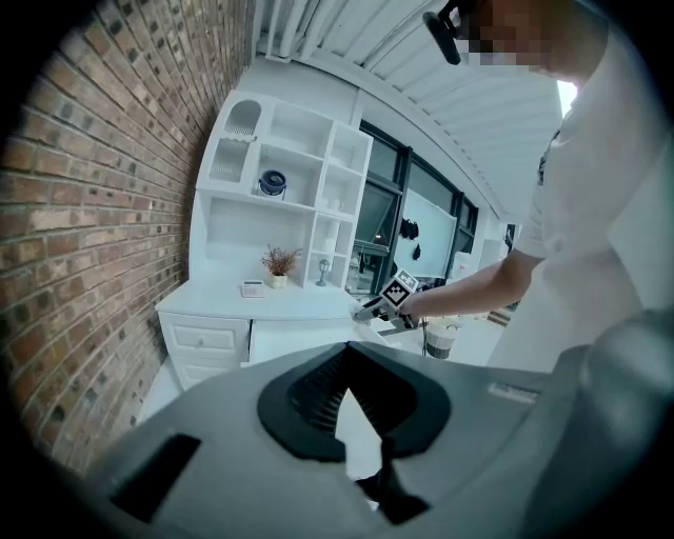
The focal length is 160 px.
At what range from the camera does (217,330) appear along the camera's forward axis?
1.724ft

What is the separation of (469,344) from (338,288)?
224.2 centimetres

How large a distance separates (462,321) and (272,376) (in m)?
3.62

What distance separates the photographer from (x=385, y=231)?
2.08m

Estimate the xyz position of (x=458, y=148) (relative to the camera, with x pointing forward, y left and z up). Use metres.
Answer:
(1.793, -1.839, 1.836)

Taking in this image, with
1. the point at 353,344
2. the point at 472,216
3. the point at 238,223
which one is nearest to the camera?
the point at 353,344

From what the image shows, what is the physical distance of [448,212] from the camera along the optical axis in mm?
2718

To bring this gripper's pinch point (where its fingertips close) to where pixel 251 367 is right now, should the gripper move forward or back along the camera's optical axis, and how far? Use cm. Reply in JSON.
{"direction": "back", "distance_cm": 4.2}

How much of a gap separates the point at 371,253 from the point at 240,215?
147.7cm

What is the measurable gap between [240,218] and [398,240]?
77.03 inches

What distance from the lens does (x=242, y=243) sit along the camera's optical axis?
1034 millimetres

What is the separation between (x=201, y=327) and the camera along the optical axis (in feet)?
1.63

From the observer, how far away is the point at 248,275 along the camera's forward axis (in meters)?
1.01

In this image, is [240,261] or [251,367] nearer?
[251,367]

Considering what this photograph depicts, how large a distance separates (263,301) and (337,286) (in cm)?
57.6

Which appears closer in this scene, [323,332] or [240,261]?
[323,332]

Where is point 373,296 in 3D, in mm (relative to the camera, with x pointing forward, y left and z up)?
(2215, -464, -432)

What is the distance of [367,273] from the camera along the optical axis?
219.1 cm

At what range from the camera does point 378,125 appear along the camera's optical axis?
62.80 inches

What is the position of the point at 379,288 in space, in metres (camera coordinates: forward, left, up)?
(2.198, -0.551, -0.324)

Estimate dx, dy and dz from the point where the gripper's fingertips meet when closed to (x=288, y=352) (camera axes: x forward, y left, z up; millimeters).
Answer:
(483, 227, -304)

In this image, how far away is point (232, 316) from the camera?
0.55 m

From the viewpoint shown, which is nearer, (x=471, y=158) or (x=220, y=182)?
(x=220, y=182)

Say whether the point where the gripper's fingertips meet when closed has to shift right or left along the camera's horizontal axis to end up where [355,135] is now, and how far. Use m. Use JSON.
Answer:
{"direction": "right", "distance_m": 0.097}

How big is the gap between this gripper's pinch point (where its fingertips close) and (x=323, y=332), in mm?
743

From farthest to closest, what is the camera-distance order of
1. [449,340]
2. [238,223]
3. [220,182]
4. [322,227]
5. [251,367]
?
1. [449,340]
2. [322,227]
3. [238,223]
4. [220,182]
5. [251,367]

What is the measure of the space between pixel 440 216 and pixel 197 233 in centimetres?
329.6
